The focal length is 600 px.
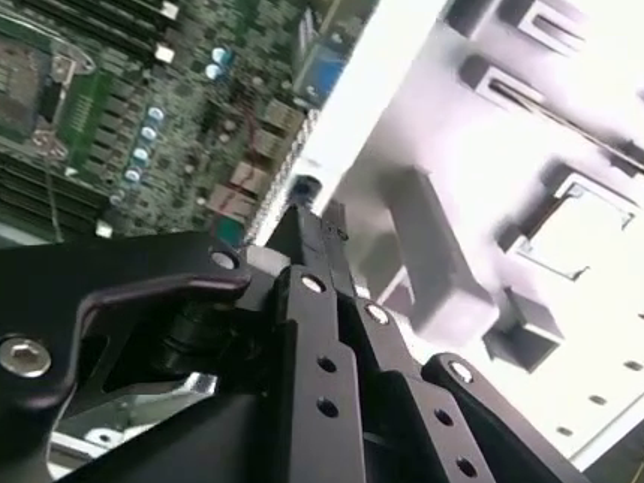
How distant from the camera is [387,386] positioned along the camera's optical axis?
106 mm

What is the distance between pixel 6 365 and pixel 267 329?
0.053 meters

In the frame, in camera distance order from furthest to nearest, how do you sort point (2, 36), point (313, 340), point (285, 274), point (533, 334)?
point (533, 334)
point (2, 36)
point (285, 274)
point (313, 340)

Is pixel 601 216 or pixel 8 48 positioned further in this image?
pixel 601 216

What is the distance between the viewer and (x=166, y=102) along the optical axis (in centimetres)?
33.3

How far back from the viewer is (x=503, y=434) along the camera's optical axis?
0.109 metres

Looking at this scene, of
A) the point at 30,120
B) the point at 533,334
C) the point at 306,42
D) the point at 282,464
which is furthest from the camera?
the point at 533,334

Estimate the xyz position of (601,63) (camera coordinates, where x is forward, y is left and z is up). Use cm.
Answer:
(34.9, -15.4, 9.9)

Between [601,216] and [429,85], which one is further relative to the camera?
[601,216]

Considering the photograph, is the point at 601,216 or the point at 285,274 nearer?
the point at 285,274

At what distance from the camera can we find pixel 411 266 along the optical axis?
0.306 metres

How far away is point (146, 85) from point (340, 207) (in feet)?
0.451

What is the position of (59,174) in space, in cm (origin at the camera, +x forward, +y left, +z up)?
(35.0, 16.0, 4.1)

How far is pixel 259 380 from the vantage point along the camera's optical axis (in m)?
0.103

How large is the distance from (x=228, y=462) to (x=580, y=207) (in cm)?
34.8

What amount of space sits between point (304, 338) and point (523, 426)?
4.6 cm

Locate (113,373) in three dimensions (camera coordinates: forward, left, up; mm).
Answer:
(103, 38, -24)

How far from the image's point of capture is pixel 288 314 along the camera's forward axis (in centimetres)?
10.4

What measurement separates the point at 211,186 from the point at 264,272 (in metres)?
0.240

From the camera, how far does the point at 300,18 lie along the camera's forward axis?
1.037 ft

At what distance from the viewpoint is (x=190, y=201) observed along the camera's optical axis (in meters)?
0.365

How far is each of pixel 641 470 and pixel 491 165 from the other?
1700 mm

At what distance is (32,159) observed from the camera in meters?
0.344
